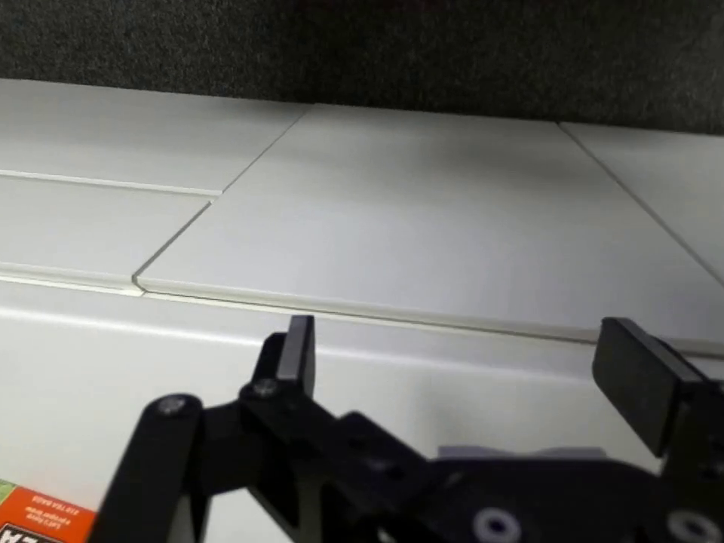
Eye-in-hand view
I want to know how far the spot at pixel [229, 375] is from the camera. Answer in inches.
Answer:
13.3 in
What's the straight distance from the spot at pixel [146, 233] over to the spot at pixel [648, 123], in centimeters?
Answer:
93.0 cm
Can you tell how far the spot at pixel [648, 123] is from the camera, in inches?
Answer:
40.0 in
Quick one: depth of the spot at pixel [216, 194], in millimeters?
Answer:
558 mm
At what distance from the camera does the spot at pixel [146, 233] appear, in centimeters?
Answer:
45.7 cm
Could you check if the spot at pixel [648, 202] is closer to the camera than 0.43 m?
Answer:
no
